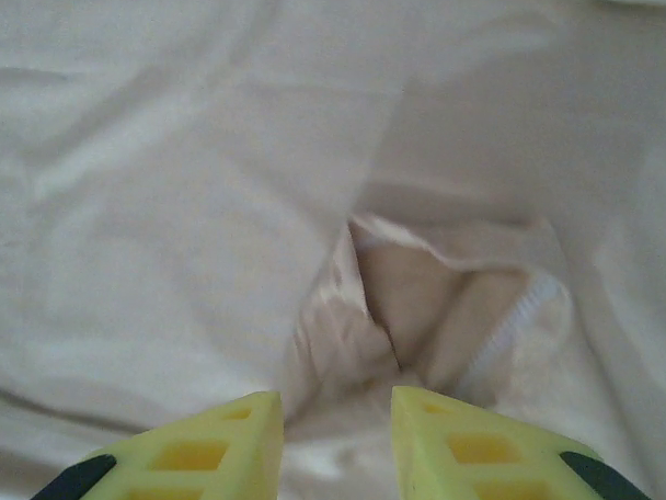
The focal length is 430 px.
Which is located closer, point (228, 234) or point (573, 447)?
point (573, 447)

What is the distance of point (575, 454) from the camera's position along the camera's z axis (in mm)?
63

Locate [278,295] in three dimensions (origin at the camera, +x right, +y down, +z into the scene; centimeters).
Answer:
(-2.3, 1.9, 17.9)

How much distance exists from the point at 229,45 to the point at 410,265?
11.2 centimetres

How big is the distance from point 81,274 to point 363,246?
0.136 metres

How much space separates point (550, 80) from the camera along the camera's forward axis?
0.470 ft

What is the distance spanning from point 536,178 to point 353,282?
7.7 centimetres

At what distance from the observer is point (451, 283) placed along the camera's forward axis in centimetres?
16.1

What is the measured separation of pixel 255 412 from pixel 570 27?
15.1cm

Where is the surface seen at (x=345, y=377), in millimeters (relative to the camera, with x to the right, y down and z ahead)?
(5, 52, 176)

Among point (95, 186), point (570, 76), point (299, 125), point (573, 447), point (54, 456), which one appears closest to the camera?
point (573, 447)

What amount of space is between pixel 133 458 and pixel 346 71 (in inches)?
5.53

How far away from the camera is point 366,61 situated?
0.156 meters

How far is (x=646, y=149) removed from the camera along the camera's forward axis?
140mm

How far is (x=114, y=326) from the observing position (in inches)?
7.90

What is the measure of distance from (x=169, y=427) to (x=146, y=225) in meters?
0.133

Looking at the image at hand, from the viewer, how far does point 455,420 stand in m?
0.074

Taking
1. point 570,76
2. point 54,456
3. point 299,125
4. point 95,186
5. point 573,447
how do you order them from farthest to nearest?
point 54,456
point 95,186
point 299,125
point 570,76
point 573,447

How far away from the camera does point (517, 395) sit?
0.161 m

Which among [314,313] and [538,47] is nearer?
[538,47]

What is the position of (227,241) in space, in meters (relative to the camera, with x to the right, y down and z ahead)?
(-0.045, -0.003, 0.180)

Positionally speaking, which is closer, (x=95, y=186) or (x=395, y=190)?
(x=395, y=190)

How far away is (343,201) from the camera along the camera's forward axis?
166mm
